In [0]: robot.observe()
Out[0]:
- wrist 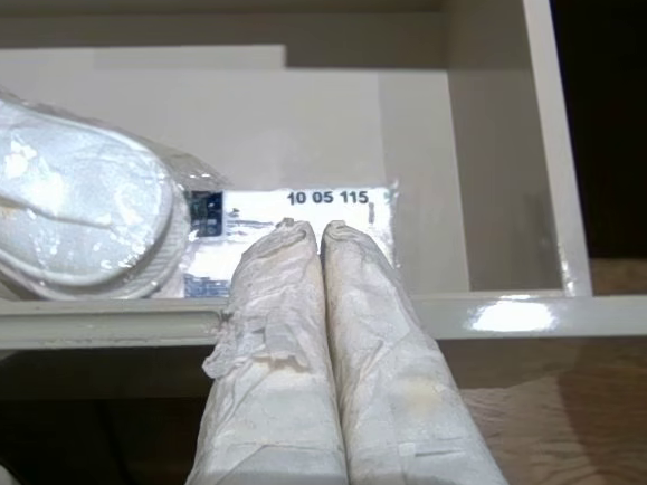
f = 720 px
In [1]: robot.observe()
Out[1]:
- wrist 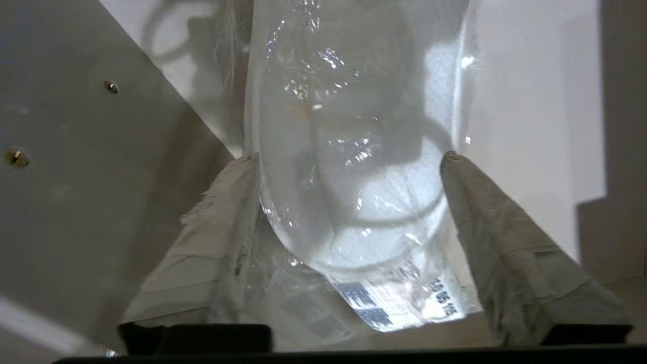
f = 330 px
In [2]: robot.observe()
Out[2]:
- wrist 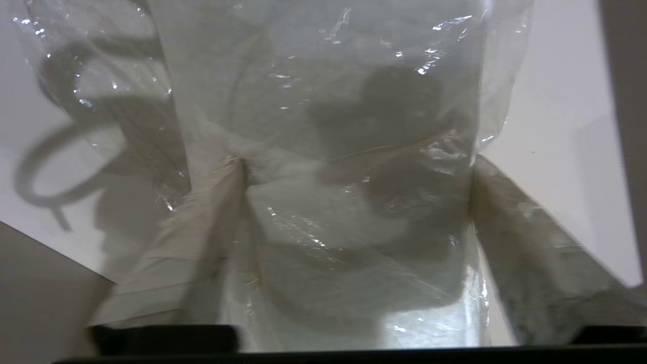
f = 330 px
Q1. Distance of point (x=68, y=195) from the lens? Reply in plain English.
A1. Point (x=68, y=195) sits about 309mm away.

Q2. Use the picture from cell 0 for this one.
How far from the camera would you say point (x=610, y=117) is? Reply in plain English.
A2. Close to 1098mm.

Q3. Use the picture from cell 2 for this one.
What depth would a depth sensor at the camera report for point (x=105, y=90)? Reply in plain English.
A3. About 250mm.

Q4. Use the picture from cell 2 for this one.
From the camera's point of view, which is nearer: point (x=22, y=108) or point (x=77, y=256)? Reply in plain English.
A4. That's point (x=22, y=108).

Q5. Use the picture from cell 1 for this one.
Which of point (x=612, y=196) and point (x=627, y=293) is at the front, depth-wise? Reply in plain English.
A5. The nearer one is point (x=612, y=196).

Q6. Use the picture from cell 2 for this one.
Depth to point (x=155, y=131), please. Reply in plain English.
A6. 249mm from the camera.

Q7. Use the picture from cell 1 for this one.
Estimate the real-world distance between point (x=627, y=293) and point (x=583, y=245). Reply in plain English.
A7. The distance is about 86mm.

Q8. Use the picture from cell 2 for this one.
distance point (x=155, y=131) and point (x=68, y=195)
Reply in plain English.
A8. About 140mm, straight-line.

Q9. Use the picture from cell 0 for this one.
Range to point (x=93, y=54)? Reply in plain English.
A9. The depth is 586mm.

